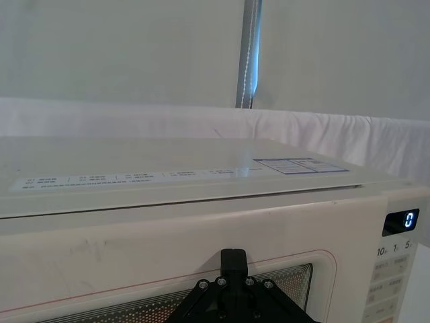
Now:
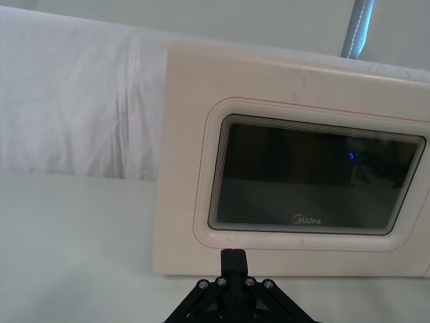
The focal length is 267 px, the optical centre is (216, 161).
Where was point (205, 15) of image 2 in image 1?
[75, 62]
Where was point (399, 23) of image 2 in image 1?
[285, 62]
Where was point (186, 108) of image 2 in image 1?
out of view
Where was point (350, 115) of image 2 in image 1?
[195, 275]
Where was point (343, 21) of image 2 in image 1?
[233, 61]
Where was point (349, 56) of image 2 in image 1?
[243, 98]
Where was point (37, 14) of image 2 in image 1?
out of view
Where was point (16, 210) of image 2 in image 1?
out of view
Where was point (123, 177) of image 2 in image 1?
out of view
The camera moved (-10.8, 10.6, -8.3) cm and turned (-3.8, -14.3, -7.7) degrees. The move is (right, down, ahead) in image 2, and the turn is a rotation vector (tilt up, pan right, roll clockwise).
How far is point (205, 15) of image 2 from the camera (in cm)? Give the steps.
Same point in image 1: (75, 62)
Lens distortion: small
With the camera's turn undone = (75, 62) rotated by (3.8, 14.3, 7.7) degrees = (163, 38)
Parallax in x = 163 - 205 = -42 px
Pixels from centre = 163 - 216 = -53 px
Depth = (focal length · move right - pixels from centre · move ahead) / parallax = (267 · (-10.8) - (-53) · (-8.3)) / (-42) = (-2883.6 - 439.9) / (-42) = -3323.5 / (-42) = 79.1 cm
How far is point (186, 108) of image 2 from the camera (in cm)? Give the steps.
Same point in image 1: out of view, so can't triangulate
Depth by eye ≈ 22.9 cm
